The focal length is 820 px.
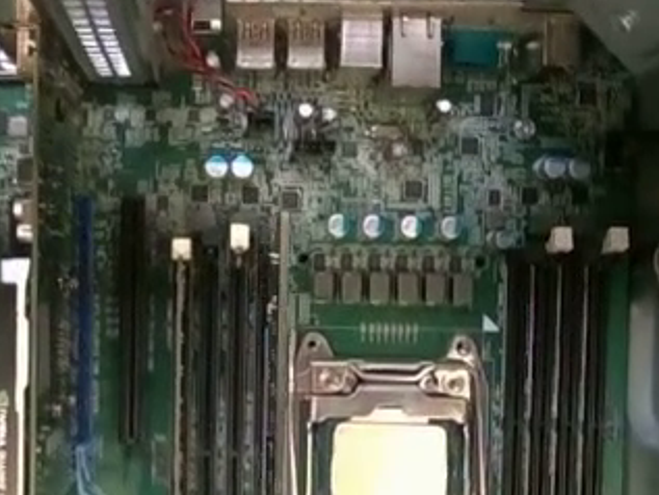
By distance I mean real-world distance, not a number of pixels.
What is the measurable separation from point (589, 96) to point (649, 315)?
85 mm

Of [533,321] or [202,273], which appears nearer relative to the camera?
[202,273]

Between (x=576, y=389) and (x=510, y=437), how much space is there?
31 millimetres

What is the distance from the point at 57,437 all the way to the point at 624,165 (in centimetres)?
23.1

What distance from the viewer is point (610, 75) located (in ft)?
1.088

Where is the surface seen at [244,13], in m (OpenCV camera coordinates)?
(-0.030, -0.079, 0.284)

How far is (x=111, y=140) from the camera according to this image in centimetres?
30.2

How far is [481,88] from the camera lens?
12.73 inches

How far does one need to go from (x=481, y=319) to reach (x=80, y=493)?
162 mm

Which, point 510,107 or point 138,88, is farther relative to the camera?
point 510,107

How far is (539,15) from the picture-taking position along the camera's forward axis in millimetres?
298

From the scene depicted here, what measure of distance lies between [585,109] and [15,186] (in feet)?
0.707

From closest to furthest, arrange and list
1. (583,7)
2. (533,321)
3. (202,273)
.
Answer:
(583,7)
(202,273)
(533,321)

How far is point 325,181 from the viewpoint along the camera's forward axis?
0.312 m

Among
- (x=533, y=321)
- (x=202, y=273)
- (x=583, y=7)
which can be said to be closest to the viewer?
(x=583, y=7)

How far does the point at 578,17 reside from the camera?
10.95 inches

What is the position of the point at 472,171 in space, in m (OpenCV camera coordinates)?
(0.052, -0.028, 0.321)

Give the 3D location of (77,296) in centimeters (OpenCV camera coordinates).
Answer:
(-8.8, 1.7, 27.9)

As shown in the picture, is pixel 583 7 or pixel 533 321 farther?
pixel 533 321

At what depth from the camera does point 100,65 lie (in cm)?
27.5

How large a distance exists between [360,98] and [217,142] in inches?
2.20

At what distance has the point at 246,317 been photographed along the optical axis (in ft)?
0.988

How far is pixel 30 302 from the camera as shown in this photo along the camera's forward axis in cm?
22.7
